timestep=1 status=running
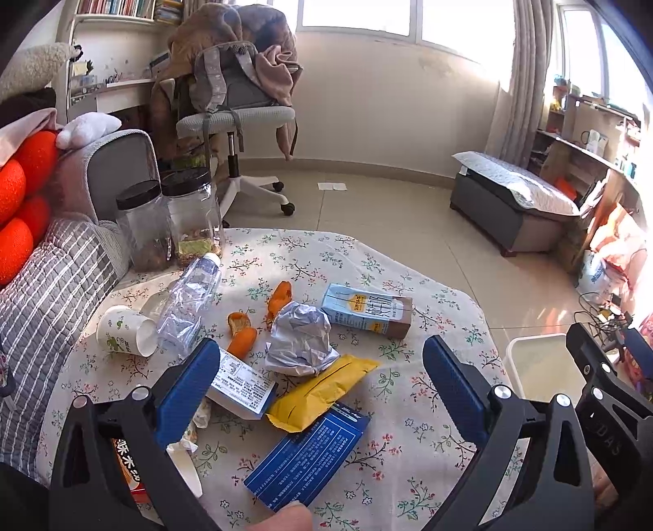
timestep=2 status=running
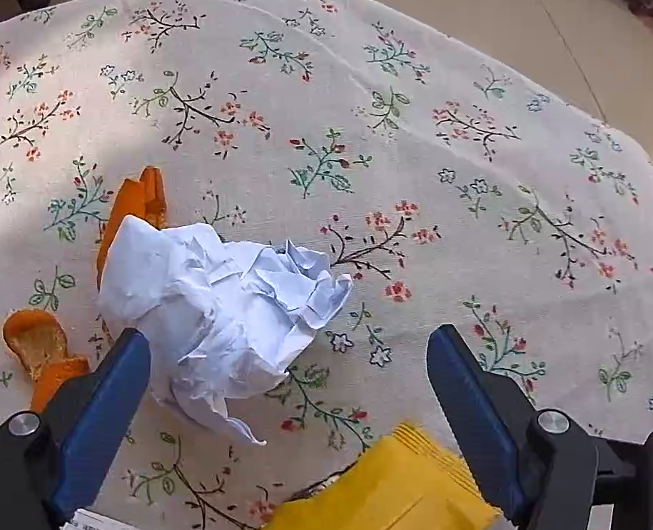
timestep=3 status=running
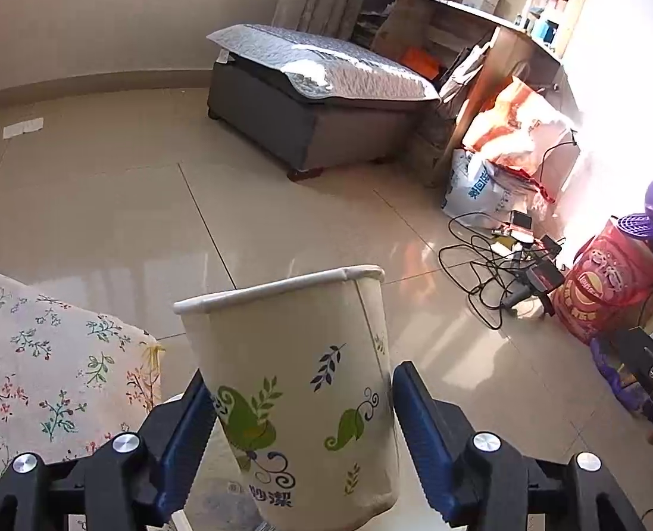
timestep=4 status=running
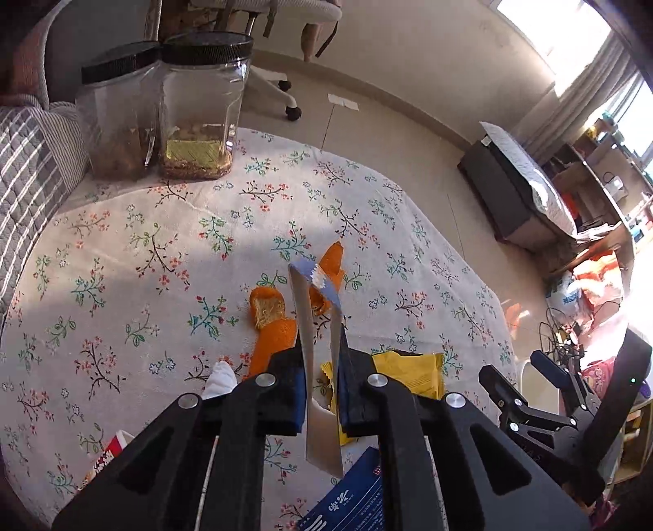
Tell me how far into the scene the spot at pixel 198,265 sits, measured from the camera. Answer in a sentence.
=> The spot at pixel 198,265 lies at roughly 0.21 meters from the camera.
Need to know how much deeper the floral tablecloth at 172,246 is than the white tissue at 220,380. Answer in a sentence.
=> The depth of the floral tablecloth at 172,246 exceeds that of the white tissue at 220,380 by 0.05 meters.
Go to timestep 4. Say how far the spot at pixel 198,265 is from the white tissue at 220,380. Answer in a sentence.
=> The distance from the spot at pixel 198,265 to the white tissue at 220,380 is 0.11 meters.
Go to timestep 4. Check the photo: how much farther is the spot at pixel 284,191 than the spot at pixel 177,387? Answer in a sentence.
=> The distance from the camera to the spot at pixel 284,191 exceeds that to the spot at pixel 177,387 by 0.13 meters.
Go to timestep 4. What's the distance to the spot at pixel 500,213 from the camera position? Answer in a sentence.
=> The image puts the spot at pixel 500,213 at a depth of 0.97 meters.
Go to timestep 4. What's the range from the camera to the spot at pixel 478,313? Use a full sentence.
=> The camera's distance to the spot at pixel 478,313 comes out to 0.30 meters.
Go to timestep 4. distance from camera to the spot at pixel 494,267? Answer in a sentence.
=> From the lens, the spot at pixel 494,267 is about 0.87 meters away.
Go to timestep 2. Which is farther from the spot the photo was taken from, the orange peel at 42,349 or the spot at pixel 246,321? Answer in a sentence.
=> Comparing how far the orange peel at 42,349 and the spot at pixel 246,321 are from the camera, the farther is the orange peel at 42,349.
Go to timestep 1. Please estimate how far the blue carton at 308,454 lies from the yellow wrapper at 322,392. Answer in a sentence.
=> The direct distance between the blue carton at 308,454 and the yellow wrapper at 322,392 works out to 0.06 meters.
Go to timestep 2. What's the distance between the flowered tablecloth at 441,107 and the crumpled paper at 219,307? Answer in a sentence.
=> The segment joining the flowered tablecloth at 441,107 and the crumpled paper at 219,307 has a length of 0.19 meters.
